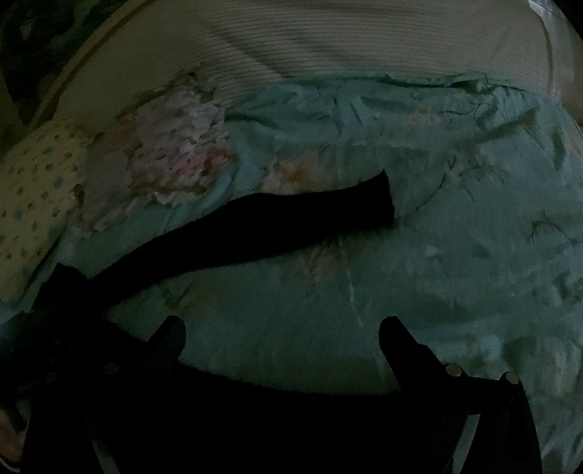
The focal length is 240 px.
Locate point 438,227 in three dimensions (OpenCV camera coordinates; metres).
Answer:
(0.137, -0.011, 0.198)

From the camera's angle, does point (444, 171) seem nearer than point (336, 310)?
No

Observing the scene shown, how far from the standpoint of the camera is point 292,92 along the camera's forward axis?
40.1cm

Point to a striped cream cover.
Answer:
(364,38)

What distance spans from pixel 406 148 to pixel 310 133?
6.21 inches

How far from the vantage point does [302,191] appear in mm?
306

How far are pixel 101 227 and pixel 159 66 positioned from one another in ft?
1.196

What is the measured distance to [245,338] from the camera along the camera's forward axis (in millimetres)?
191

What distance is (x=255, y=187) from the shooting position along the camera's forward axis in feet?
1.107

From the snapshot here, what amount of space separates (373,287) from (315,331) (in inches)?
2.27

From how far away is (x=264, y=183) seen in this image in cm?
33.7

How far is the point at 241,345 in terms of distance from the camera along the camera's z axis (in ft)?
0.617

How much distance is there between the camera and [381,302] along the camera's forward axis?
6.79 inches

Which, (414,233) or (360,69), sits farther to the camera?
(360,69)

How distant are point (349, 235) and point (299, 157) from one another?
0.557 ft

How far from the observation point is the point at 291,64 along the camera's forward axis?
37.1 cm

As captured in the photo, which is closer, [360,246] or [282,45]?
[360,246]

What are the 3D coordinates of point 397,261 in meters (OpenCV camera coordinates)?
(0.090, 0.020, 0.193)
